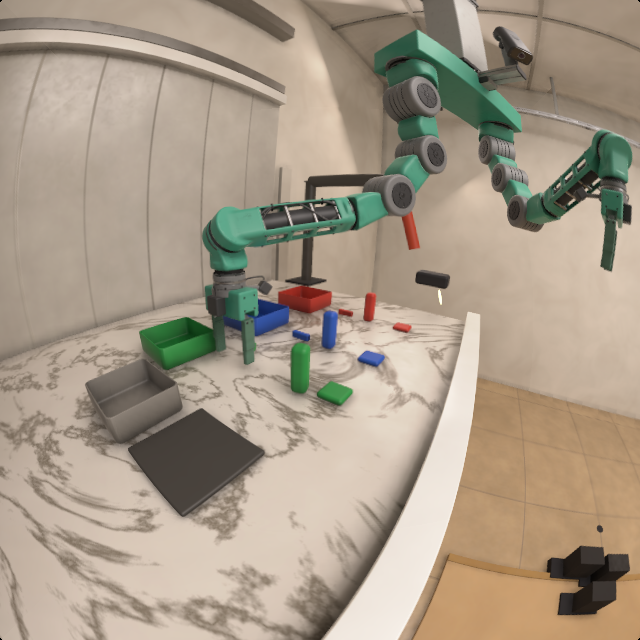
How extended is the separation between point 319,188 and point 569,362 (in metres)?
2.637

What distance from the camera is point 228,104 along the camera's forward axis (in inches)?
31.51

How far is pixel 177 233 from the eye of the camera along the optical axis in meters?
0.827

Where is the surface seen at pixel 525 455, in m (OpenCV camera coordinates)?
(1.398, 0.922, 1.314)

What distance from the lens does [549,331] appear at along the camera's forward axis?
1832 millimetres

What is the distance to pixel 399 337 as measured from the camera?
719 millimetres

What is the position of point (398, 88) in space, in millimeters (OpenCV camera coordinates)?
(194, -571, 479)

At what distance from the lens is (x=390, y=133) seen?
2.146 meters

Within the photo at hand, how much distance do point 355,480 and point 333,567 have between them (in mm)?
118

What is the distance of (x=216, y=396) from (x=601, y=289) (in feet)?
9.366

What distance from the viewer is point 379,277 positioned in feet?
8.699

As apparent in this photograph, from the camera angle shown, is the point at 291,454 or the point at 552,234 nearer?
the point at 291,454

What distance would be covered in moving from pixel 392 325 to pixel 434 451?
53.9 centimetres

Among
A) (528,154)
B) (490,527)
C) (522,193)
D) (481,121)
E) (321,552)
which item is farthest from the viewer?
(528,154)

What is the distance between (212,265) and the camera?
0.465 meters

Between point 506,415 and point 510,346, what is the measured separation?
0.675 metres

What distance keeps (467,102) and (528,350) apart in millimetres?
2245

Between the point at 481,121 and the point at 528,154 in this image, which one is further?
the point at 528,154

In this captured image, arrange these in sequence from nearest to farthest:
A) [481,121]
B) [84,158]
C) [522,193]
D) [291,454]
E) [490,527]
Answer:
[291,454] < [84,158] < [522,193] < [481,121] < [490,527]

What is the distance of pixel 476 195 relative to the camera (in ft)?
6.308

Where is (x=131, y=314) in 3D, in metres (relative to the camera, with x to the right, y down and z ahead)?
(-0.621, -0.018, 0.747)

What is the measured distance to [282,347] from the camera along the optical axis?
62.6cm

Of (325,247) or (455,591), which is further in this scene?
(325,247)
